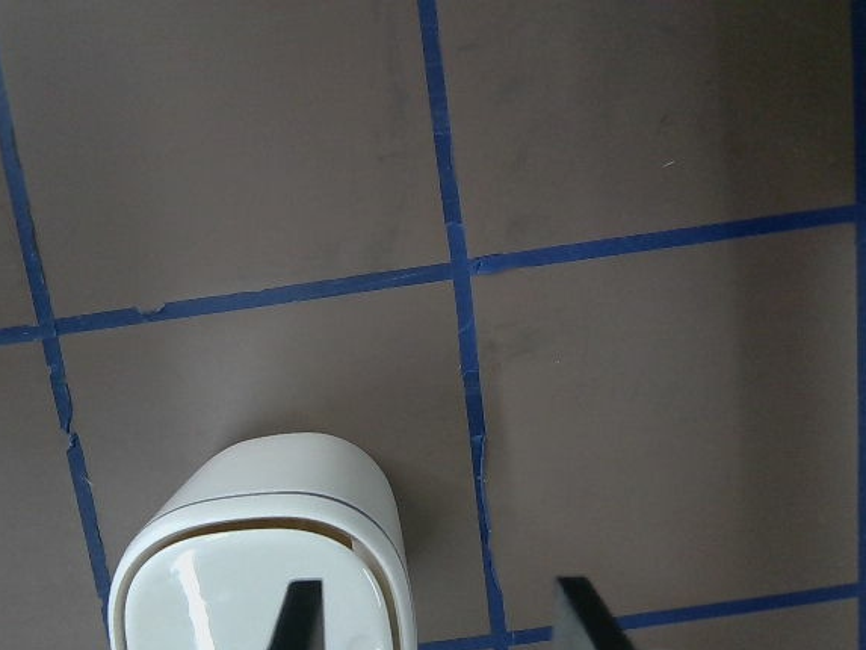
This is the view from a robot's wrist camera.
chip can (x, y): chip can not visible
